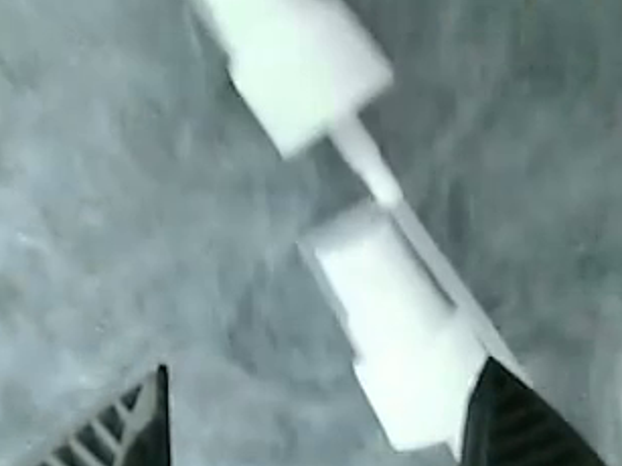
> Let me know the depth of the surface at (242, 296). (Unit: cm)
About 17 centimetres
> The surface at (110, 205) from the surface at (558, 229), distance (cm)?
About 8 centimetres
> Work out how far the surface at (410, 341) is from the camera's viewpoint. (Unit: cm)
About 16 centimetres
> Let me check the distance from the surface at (410, 341) to the surface at (146, 231). (Unit: cm)
About 5 centimetres
> please estimate depth for the surface at (191, 256)
(Unit: cm)
About 17 centimetres
> What is the distance between the camera and the surface at (558, 229) (cm)?
About 17 centimetres
